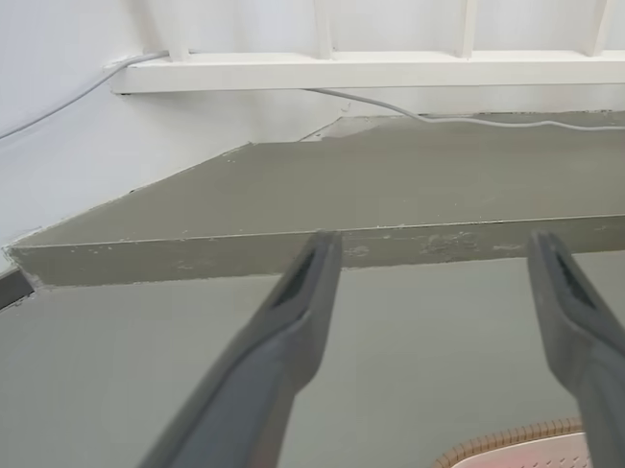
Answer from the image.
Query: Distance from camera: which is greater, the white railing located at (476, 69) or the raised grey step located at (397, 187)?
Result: raised grey step
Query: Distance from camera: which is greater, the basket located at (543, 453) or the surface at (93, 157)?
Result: surface at (93, 157)
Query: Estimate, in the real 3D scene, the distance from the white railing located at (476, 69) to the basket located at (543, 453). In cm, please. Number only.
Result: 49.0
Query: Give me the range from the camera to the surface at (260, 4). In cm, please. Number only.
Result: 74.3
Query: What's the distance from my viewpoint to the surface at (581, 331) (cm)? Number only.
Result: 6.9
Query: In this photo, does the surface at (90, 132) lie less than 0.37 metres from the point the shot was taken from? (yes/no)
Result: no
